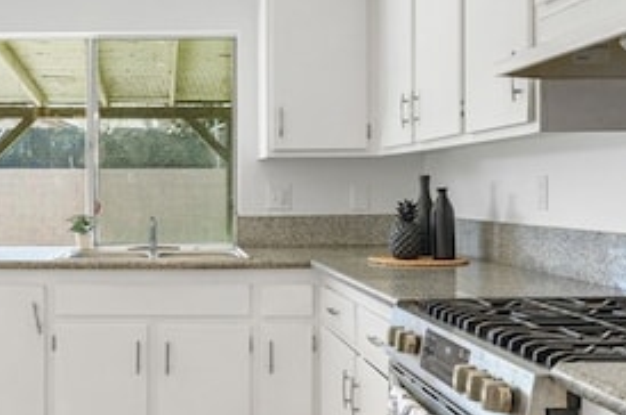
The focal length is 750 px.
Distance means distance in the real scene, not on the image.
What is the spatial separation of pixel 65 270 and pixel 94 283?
138 mm

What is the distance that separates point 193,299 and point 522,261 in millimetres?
1254

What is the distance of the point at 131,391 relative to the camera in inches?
121

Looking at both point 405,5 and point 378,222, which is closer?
point 405,5

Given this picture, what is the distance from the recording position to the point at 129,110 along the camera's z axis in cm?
368

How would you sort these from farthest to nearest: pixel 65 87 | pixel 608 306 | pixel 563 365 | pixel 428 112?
1. pixel 65 87
2. pixel 428 112
3. pixel 608 306
4. pixel 563 365

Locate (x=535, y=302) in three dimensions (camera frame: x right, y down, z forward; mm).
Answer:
(545, 240, 2096)

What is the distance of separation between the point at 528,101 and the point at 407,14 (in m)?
0.99

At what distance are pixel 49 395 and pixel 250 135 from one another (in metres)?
1.55

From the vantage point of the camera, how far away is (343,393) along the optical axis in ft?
9.30

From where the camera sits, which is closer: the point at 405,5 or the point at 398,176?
the point at 405,5

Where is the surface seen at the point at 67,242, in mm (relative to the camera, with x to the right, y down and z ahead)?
(-1245, 182, 3652)

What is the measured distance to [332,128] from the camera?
343 centimetres

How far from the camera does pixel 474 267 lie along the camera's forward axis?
299cm

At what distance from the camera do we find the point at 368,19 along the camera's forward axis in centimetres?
343

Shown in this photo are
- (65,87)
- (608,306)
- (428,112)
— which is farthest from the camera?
(65,87)

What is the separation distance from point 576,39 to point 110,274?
2027 mm

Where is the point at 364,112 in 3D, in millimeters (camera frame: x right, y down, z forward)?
(206, -423, 3450)

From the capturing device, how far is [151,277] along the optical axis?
3.07 metres

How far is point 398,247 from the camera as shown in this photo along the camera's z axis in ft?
10.2

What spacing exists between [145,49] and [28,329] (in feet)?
5.05

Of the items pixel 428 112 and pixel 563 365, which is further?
pixel 428 112

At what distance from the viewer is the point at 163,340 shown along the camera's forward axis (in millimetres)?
3089
